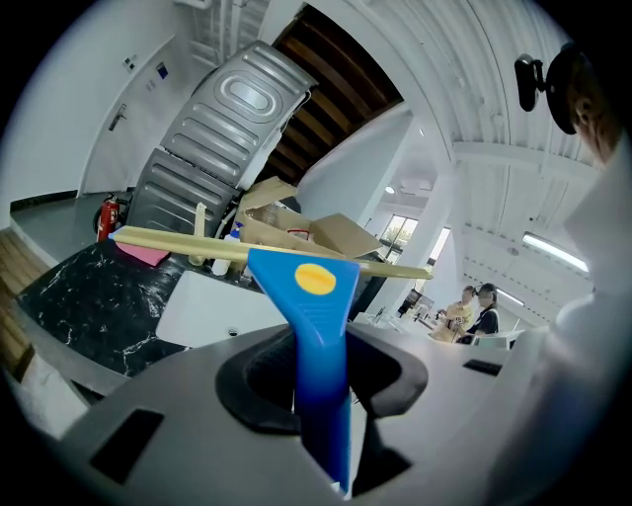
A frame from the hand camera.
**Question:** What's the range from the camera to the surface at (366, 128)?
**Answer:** About 150.5cm.

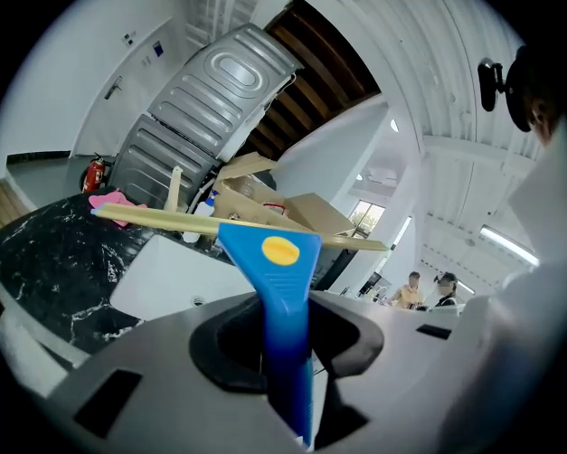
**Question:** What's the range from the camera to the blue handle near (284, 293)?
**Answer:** About 9.5cm.

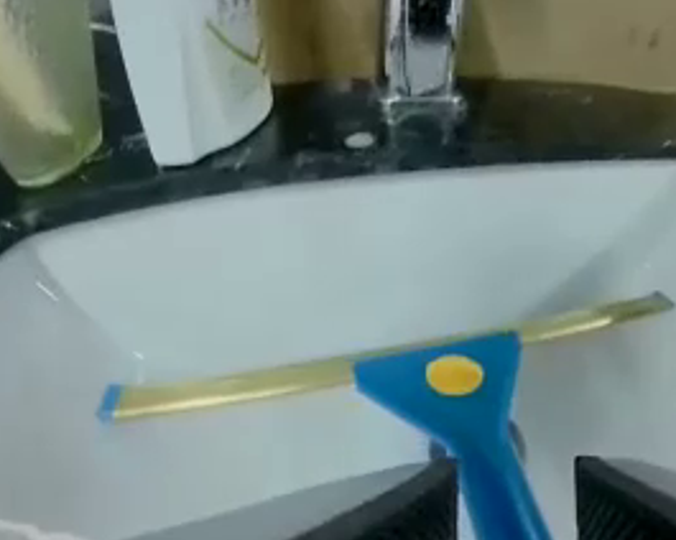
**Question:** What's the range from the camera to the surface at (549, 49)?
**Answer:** About 23.2cm.

